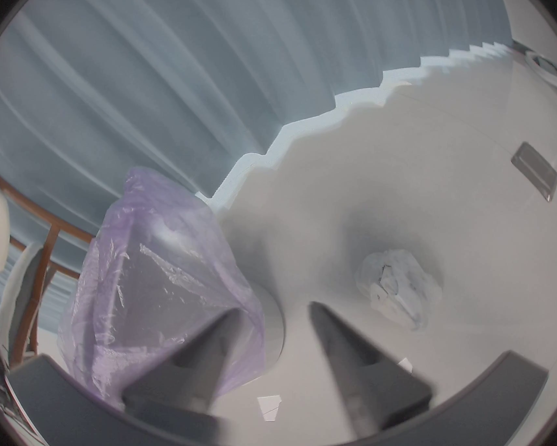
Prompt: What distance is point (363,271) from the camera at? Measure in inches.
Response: Roughly 8.3 in.

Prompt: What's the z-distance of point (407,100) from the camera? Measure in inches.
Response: Somewhere near 12.0 in.

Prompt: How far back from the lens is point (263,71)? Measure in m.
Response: About 0.349 m from the camera.

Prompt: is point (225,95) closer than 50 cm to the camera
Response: yes

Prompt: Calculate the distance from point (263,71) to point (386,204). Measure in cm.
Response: My estimate is 43.7 cm.

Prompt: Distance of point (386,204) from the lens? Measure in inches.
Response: 9.6 in from the camera.

